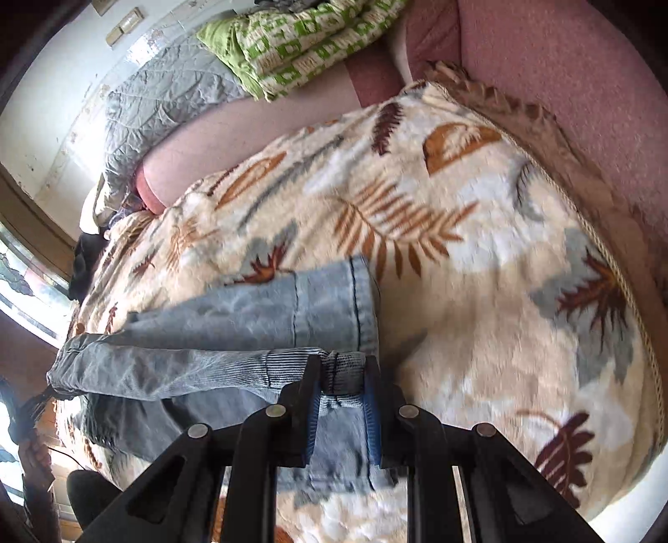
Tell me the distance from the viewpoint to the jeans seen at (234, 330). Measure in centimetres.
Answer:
approximately 23.7 centimetres
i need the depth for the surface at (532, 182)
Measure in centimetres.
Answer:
approximately 21.2 centimetres
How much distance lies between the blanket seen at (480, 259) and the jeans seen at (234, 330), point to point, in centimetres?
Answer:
approximately 24.0 centimetres
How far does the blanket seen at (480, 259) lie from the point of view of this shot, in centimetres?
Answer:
approximately 20.1 centimetres
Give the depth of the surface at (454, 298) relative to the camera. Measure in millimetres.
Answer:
approximately 194 millimetres
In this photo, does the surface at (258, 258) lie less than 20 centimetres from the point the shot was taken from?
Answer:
no
